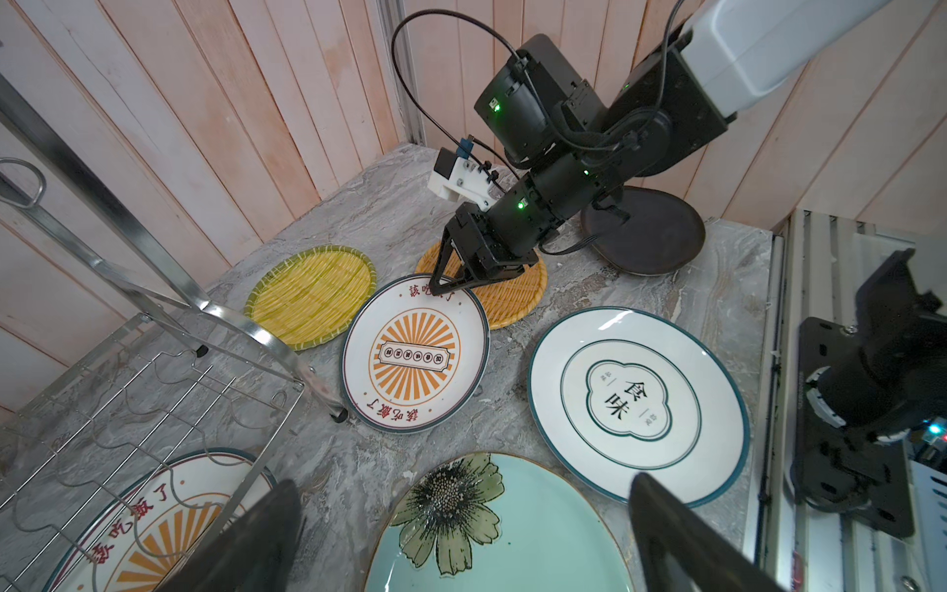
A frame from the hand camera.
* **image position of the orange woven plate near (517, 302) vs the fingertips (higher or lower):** higher
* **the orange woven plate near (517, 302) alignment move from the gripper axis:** right 65 mm, down 101 mm
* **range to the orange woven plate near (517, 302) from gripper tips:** 333 mm
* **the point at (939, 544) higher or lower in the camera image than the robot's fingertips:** lower
